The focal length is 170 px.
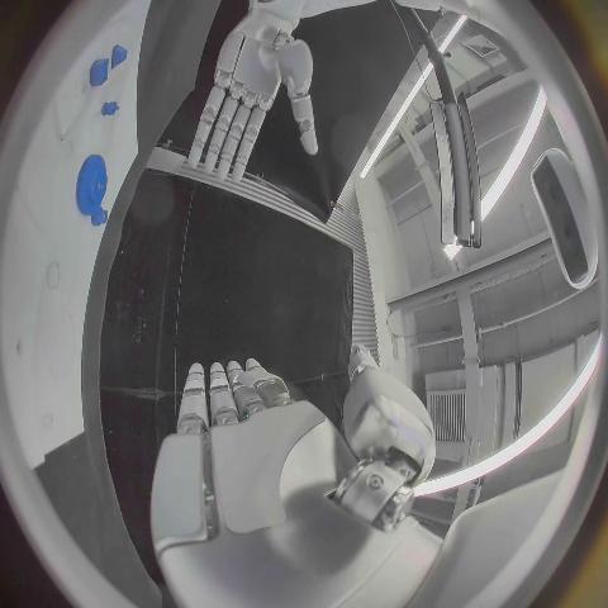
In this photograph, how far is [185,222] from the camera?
68.5 centimetres

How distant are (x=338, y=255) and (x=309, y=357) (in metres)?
0.673

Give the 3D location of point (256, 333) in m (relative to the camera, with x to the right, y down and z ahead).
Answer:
(-0.204, 0.119, 0.806)

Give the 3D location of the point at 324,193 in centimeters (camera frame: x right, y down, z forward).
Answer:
(18.1, -60.9, 108.1)

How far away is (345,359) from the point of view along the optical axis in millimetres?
1095

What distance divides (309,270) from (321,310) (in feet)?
0.710

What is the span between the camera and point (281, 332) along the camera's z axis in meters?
0.879

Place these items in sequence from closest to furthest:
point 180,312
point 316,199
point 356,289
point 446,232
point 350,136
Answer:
point 446,232, point 180,312, point 350,136, point 316,199, point 356,289

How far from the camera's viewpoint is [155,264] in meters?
0.591

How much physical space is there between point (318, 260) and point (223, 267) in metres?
0.617

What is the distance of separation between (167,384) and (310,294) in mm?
844

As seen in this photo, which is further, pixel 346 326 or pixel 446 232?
pixel 346 326

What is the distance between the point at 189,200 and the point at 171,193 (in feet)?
0.332

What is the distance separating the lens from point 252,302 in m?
0.826

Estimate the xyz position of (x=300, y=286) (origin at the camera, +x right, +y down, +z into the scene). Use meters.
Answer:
(0.012, -0.076, 1.001)

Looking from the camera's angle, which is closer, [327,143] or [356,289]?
[327,143]

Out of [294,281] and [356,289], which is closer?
[294,281]

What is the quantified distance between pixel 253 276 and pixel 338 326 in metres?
0.609

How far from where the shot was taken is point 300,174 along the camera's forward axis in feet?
3.070

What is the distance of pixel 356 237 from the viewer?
1.619 m

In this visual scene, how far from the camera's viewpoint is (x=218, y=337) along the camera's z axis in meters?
0.710

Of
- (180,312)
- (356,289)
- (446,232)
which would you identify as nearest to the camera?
(446,232)

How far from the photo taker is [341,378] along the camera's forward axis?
3.449 feet
